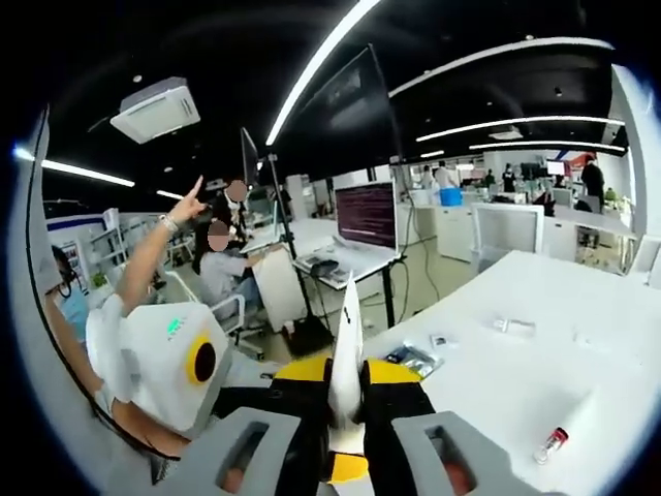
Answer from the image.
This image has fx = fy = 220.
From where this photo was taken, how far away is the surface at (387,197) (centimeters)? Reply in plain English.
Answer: Relative to the camera, the surface at (387,197) sits at a depth of 65.3 centimeters.
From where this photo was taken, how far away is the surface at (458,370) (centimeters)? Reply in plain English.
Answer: Relative to the camera, the surface at (458,370) sits at a depth of 35.4 centimeters.
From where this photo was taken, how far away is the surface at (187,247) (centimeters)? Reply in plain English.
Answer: Relative to the camera, the surface at (187,247) sits at a depth of 391.8 centimeters.
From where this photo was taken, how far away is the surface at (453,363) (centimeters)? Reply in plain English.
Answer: Relative to the camera, the surface at (453,363) sits at a depth of 37.6 centimeters.
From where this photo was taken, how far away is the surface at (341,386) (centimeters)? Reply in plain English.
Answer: Relative to the camera, the surface at (341,386) sits at a depth of 7.5 centimeters.
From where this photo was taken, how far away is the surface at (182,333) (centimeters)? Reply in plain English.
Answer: Relative to the camera, the surface at (182,333) sits at a depth of 7.4 centimeters.
